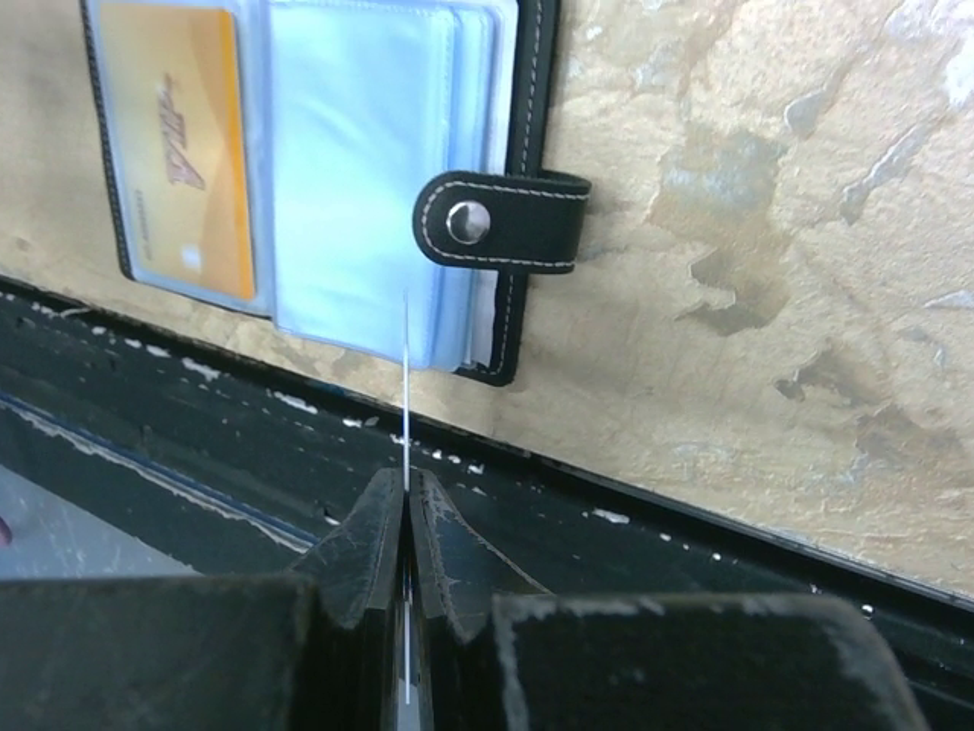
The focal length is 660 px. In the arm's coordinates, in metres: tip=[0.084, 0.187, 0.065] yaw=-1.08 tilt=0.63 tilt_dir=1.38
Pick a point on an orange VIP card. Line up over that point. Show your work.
Orange VIP card: pixel (165, 44)
Where the gripper would land: (510, 389)
Error right in the picture ≈ -0.108 m
Error up in the picture ≈ 0.093 m
Picture right, in the arm's axes = (cos(yaw), sin(yaw)) = (cos(-1.08), sin(-1.08)) = (0.471, -0.882)
Picture up, in the arm's axes = (-sin(yaw), cos(yaw)) = (0.882, 0.471)
Move = error right × picture right + error up × picture up = -0.108 × (0.471, -0.882) + 0.093 × (0.882, 0.471) = (0.031, 0.139) m
Target = tip + move = (0.084, 0.187) + (0.031, 0.139) = (0.115, 0.326) m
Distance to move = √(0.031² + 0.139²) = 0.142 m
Lined up to begin with (within 0.02 m)? 0.142 ≥ 0.02, so no
